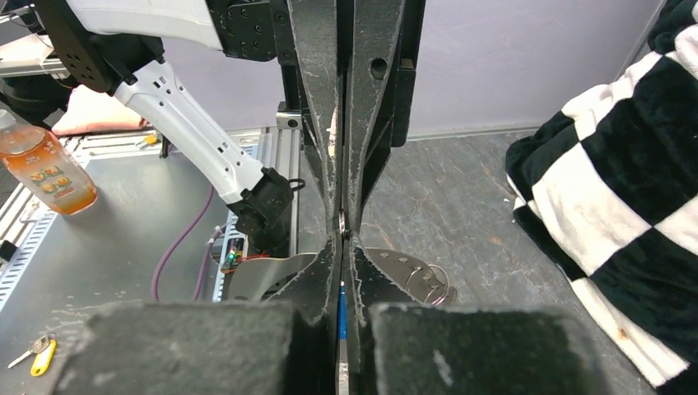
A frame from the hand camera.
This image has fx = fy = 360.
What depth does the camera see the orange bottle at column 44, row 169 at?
~23.3 in

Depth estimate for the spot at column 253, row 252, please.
~23.5 in

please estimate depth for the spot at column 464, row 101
~31.4 in

